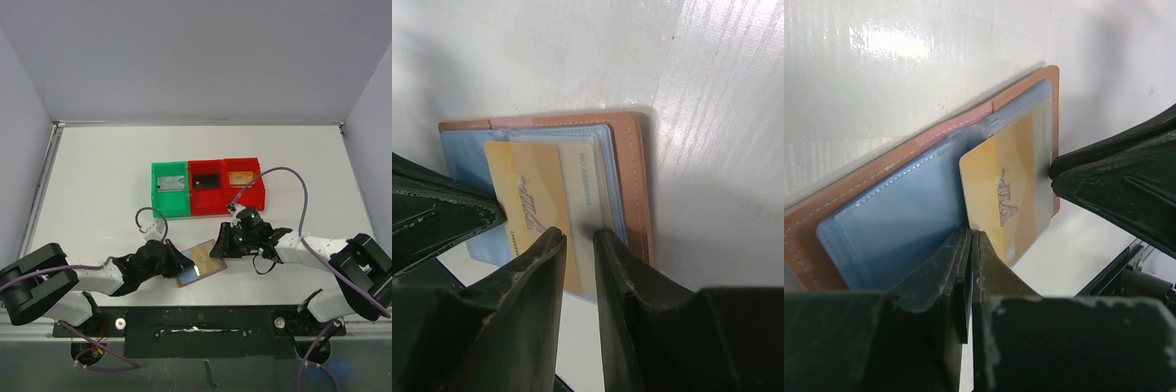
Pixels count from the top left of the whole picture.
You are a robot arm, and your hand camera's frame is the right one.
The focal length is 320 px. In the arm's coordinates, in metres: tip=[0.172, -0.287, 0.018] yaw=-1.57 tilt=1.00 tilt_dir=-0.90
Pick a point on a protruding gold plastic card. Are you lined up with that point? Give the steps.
Protruding gold plastic card: at (1008, 192)
Spot straight below the gripper: (955, 226)
Gap right in the image ≈ 0.029 m
Gap up in the image ≈ 0.012 m
Image right, in the arm's axes = (cos(yaw), sin(yaw)) = (cos(-1.57), sin(-1.57)) = (0.001, -1.000)
Image up, in the arm's axes = (-sin(yaw), cos(yaw)) = (1.000, 0.001)
Move = gap right · image right + gap up · image up = 0.029 · (0.001, -1.000) + 0.012 · (1.000, 0.001) = (0.012, -0.029) m
Target = tip + move = (0.172, -0.287) + (0.012, -0.029) = (0.184, -0.316) m
Distance to move = √(0.012² + (-0.029)²) = 0.031 m
Lined up (within 0.02 m)? 0.031 ≥ 0.02, so no
